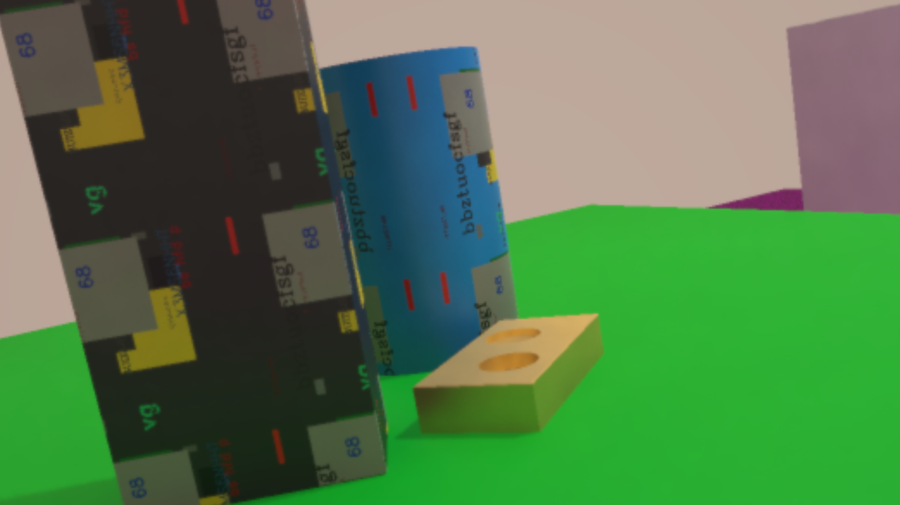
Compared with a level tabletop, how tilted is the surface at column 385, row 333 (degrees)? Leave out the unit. 89
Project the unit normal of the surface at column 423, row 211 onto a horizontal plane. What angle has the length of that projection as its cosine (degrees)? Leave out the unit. 0
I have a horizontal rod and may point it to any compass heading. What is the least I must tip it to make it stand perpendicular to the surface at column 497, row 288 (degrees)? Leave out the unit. 1
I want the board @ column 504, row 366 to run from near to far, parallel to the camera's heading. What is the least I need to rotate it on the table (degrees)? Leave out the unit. 25
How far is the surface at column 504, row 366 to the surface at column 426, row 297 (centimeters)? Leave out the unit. 6.8
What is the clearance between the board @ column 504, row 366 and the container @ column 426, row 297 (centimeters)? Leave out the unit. 1.0
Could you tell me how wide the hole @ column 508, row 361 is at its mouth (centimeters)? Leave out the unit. 2.4
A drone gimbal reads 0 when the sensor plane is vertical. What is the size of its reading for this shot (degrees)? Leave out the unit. 8
